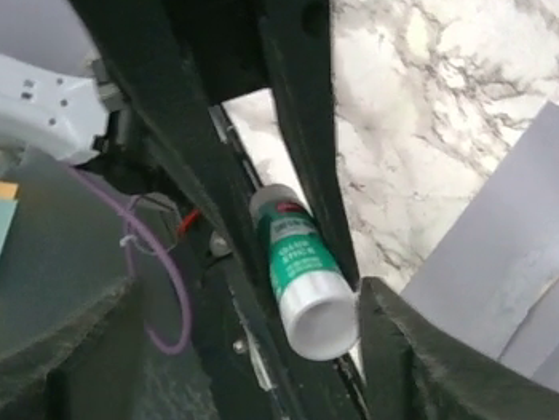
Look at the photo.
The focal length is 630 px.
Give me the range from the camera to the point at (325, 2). 0.154 meters.
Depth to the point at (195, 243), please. 0.628 meters.
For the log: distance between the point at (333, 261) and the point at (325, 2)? 0.068 meters.
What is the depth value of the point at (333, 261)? 0.173 meters.
